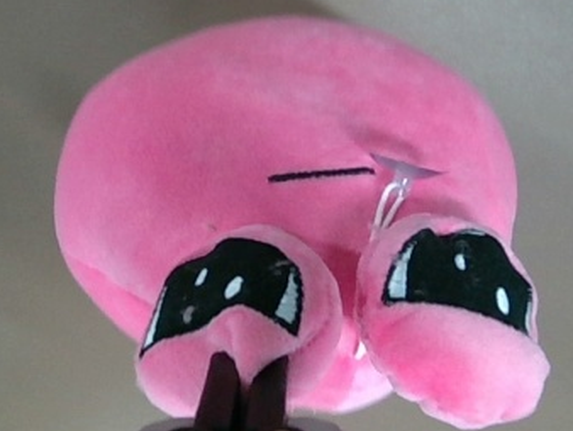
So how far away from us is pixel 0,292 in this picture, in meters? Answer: 0.525m
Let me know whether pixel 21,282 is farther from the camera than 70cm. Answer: no
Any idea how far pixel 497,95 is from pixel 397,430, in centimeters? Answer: 28.1cm
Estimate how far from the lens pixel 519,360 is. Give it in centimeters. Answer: 16.7cm
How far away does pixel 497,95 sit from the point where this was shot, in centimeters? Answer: 43.8cm
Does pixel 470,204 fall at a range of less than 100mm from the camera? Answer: no
